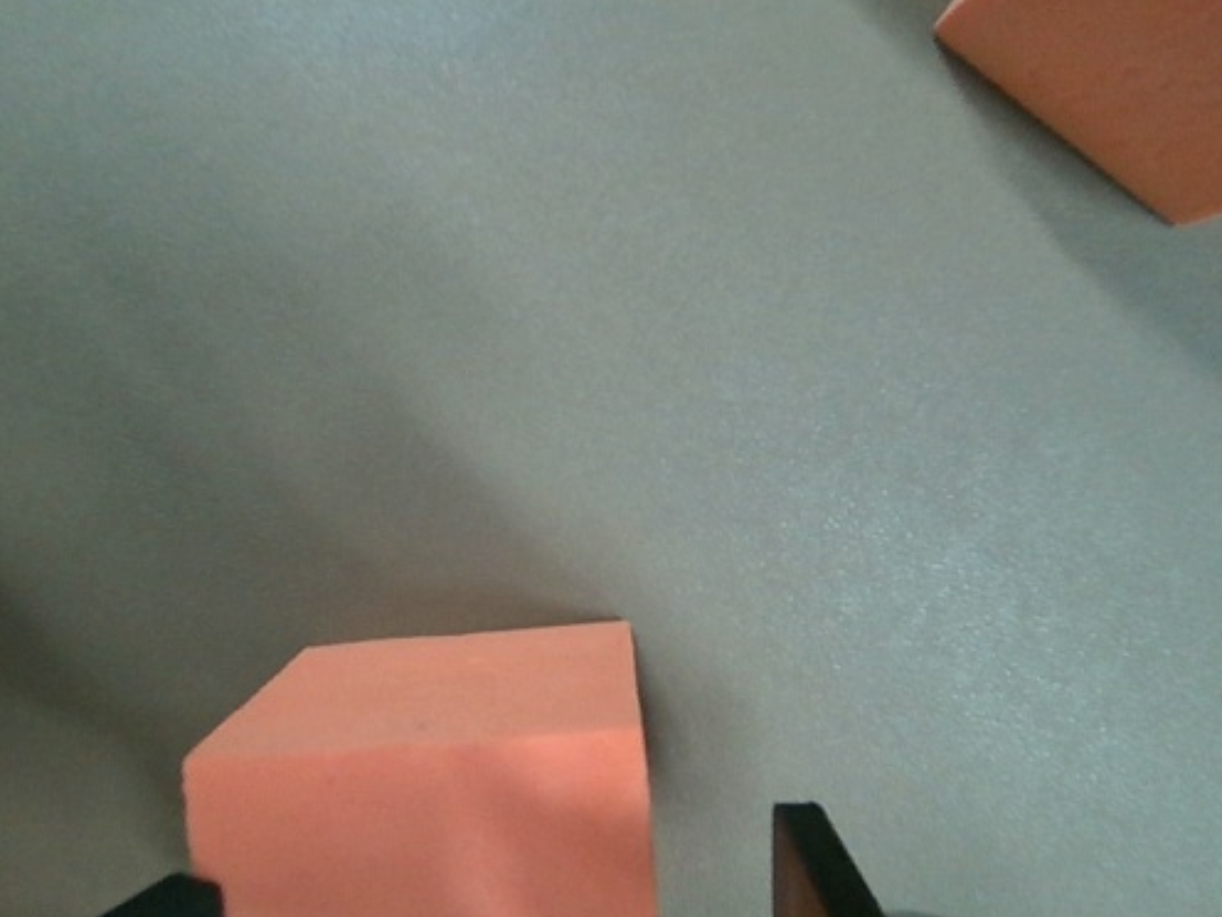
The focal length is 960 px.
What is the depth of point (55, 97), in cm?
17.2
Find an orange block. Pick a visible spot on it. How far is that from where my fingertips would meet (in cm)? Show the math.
Where the fingertips would meet: at (494, 819), depth ≈ 16.4 cm
Orange block: at (417, 819), depth ≈ 12.1 cm
Ahead = object depth − fingertip depth = 12.1 − 16.4 = -4.3 cm
Right of the fingertips ≈ -0.7 cm
Down from the fingertips ≈ -1.6 cm
Straight-line distance = √(ahead² + right² + down²) = √((-4.3)² + (-0.7)² + (-1.6)²) = 4.6 cm
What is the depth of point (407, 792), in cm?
12.1
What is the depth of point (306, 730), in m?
0.131
